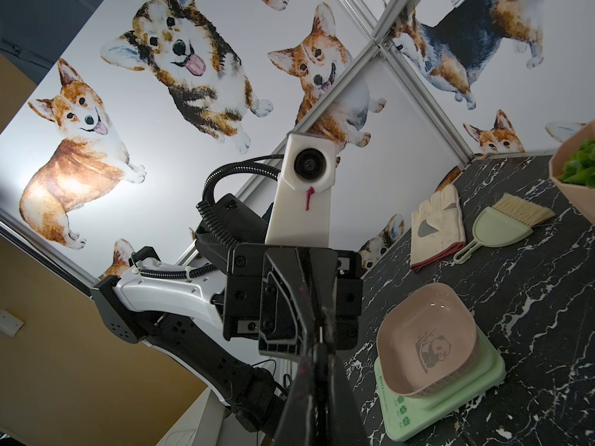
More than 7.9 inches wide: is that true of the pink rounded-square dish?
no
What is the depth value of the scale?
I'd say 13.4 inches.
